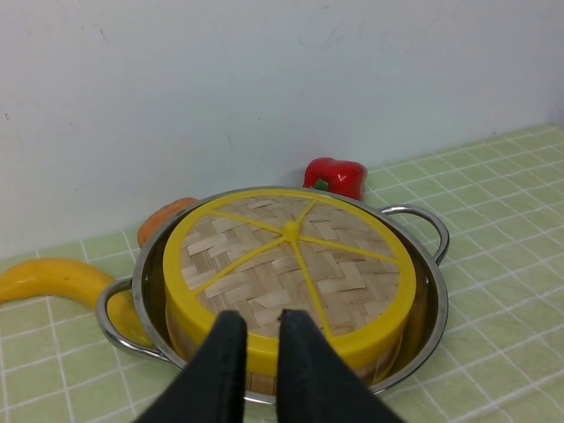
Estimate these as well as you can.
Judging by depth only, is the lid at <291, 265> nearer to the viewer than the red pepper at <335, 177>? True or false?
true
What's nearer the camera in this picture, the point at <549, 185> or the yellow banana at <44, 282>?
Looks like the yellow banana at <44, 282>.
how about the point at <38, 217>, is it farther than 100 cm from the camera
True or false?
false
